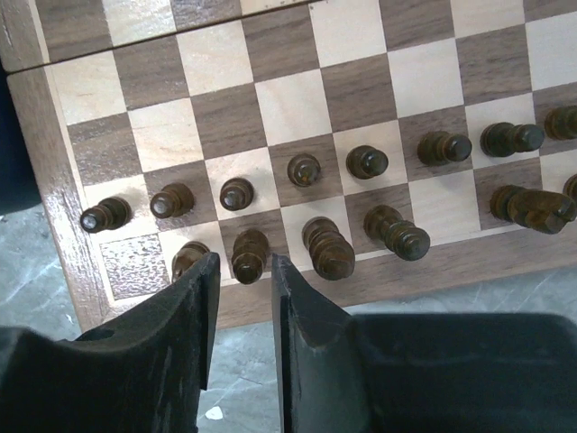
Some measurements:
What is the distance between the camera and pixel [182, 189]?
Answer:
17.9 cm
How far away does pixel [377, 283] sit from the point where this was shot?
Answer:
19.6 cm
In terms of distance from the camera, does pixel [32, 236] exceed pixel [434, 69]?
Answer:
yes
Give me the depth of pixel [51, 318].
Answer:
22.0 cm
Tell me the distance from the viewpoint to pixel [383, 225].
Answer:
17.2 cm
